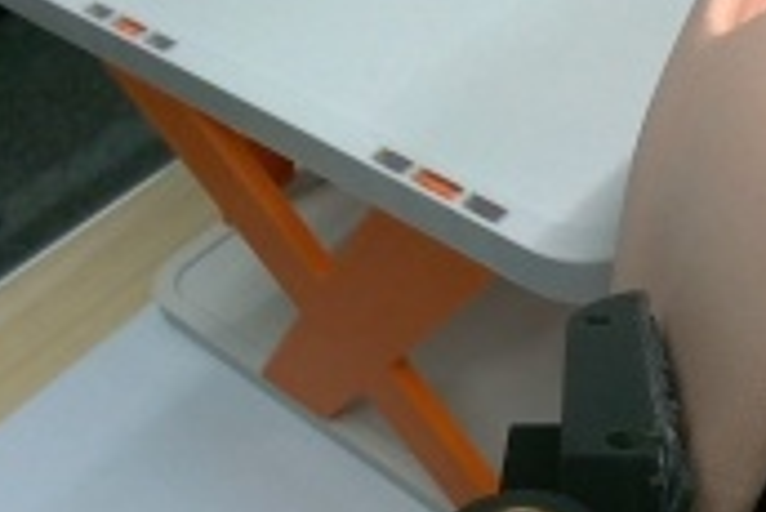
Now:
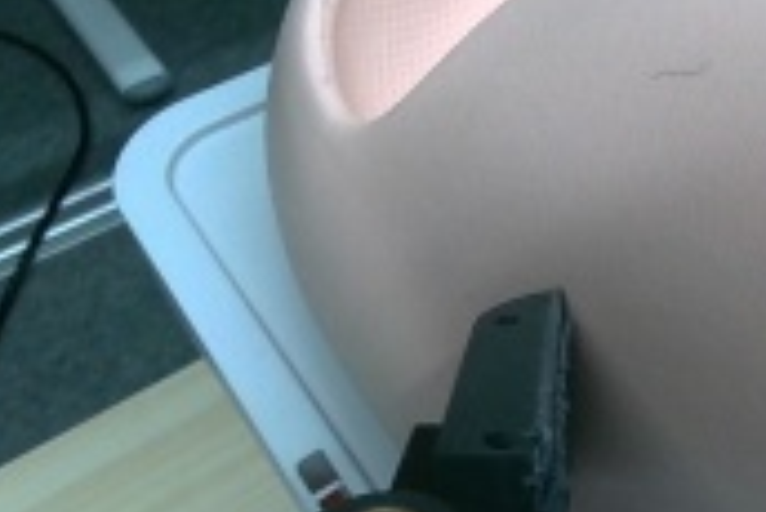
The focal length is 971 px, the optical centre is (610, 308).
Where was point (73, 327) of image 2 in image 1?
out of view
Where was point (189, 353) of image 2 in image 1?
hidden
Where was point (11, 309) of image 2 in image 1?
out of view
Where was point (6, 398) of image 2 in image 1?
out of view
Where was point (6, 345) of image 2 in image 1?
out of view
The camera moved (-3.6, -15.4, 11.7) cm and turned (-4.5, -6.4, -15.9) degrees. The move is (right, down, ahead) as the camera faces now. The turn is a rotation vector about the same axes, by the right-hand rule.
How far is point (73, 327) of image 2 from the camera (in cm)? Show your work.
Same point in image 1: out of view, so can't triangulate
Depth by eye ≈ 116.0 cm
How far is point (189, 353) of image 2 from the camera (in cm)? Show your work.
Same point in image 1: hidden, so can't triangulate
Depth by eye ≈ 114.9 cm
